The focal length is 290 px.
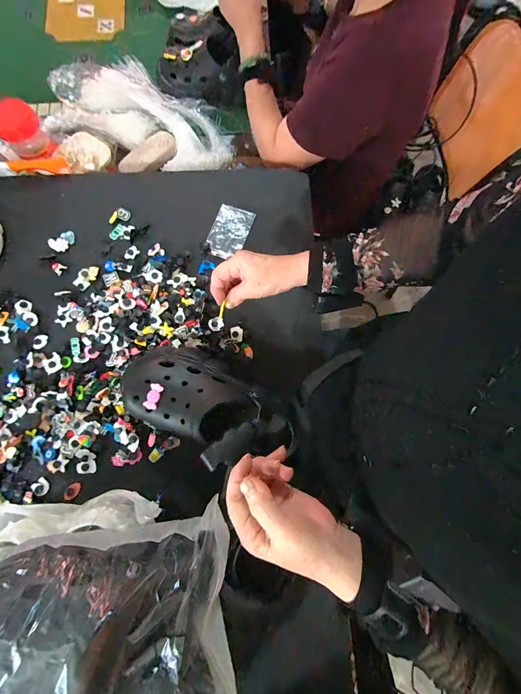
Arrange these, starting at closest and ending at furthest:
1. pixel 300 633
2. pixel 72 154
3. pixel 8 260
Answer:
pixel 300 633 → pixel 8 260 → pixel 72 154

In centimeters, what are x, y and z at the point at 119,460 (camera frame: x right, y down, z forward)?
(-22.8, 18.4, 46.6)

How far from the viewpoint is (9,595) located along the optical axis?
0.269 meters

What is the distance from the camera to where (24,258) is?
1.778 ft

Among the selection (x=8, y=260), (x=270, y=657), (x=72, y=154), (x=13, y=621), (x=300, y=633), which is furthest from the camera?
(x=72, y=154)

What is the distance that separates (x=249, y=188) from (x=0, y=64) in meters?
1.066

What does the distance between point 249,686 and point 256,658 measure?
0.102ft

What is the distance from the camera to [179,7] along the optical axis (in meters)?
0.851

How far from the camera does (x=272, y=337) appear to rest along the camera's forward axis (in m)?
0.515

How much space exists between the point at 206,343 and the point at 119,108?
0.710 metres

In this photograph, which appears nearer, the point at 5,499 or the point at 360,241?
the point at 360,241

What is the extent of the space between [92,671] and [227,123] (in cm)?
102.1

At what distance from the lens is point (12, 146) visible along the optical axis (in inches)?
24.51

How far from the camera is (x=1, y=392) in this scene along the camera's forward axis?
1.605ft

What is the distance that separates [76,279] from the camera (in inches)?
21.06

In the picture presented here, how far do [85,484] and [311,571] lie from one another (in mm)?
388

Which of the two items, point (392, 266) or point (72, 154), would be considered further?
point (72, 154)

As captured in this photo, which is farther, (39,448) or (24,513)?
(39,448)

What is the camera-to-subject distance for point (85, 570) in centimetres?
29.3

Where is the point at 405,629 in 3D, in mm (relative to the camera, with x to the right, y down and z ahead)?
(122, 238, 242)

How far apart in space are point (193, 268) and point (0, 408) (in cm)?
40.4

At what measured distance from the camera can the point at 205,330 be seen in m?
0.504

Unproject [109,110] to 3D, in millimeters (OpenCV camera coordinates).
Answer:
(-387, -607, 738)
